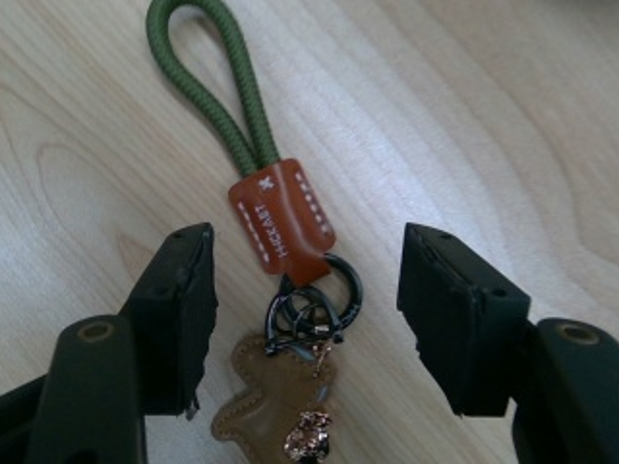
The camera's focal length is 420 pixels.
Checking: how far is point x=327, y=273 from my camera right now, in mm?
139 mm
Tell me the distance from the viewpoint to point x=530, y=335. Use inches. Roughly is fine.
3 in
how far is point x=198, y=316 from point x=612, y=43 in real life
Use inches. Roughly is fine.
6 in
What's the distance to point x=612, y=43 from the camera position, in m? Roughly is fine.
0.15 m
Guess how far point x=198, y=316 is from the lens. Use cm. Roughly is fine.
8 cm
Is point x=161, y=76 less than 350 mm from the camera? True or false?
True
